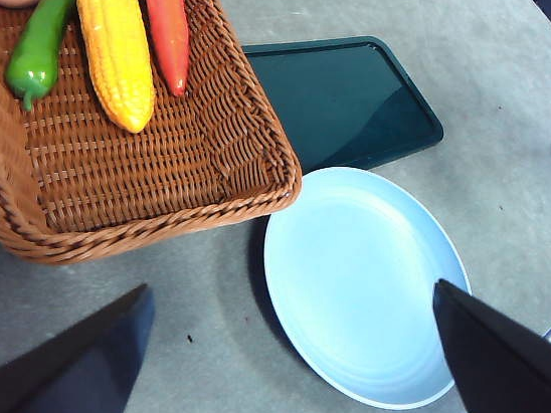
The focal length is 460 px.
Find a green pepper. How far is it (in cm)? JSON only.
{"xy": [33, 46], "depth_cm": 31.8}
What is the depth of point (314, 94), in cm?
48.3
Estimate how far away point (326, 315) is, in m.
0.36
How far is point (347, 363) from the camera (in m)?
0.35
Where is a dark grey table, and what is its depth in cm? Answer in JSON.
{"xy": [369, 2], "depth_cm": 64.2}
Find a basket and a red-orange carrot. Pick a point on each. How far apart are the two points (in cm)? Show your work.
Basket: at (168, 159), depth ≈ 35.7 cm
Red-orange carrot: at (164, 8), depth ≈ 37.9 cm
Offset in the image plane ≈ 12.6 cm
Depth offset = 37.9 - 35.7 = 2.2 cm
Straight-line distance = √(offset in the image plane² + depth offset²) = √(12.6² + 2.2²) = 12.8 cm
